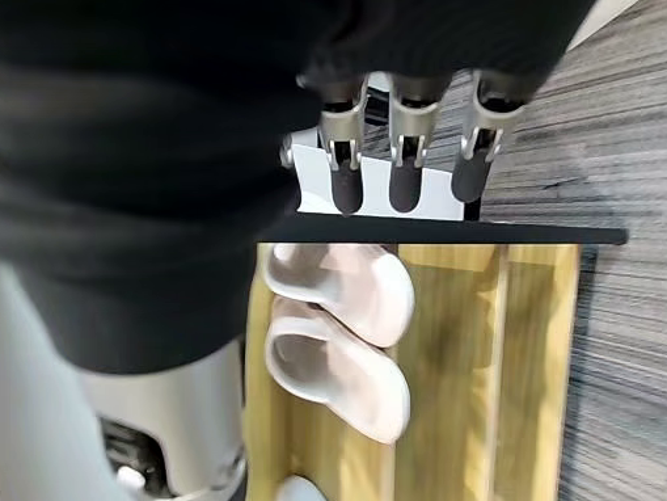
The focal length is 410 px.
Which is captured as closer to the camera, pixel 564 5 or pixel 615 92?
pixel 564 5

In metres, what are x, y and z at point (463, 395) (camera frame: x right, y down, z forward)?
(0.167, 0.186, 0.511)

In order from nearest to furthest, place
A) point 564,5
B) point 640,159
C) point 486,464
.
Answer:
point 564,5 → point 486,464 → point 640,159

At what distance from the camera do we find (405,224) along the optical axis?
359 millimetres

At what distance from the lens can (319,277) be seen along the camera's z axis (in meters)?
0.43

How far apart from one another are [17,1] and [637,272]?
2.393 ft

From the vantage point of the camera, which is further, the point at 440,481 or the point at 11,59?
the point at 440,481

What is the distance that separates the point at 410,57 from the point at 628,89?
710 mm

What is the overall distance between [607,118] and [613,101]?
24 mm

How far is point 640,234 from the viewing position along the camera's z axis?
0.59 m

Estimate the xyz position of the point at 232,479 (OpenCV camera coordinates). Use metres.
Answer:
(-0.017, 0.039, 0.067)

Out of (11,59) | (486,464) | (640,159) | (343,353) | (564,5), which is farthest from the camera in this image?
(640,159)

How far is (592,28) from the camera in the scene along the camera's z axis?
25.25 inches

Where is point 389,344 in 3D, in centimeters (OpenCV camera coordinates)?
(5.0, 8.2, 35.2)

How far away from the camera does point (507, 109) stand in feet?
0.41

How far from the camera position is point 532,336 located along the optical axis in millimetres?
613

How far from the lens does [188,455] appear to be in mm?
60

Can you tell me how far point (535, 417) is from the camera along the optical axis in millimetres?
609

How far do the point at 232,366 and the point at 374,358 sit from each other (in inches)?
12.34

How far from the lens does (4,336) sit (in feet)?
1.23

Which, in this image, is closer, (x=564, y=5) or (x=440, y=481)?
(x=564, y=5)

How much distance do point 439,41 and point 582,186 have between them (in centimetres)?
70.6

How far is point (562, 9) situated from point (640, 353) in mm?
690
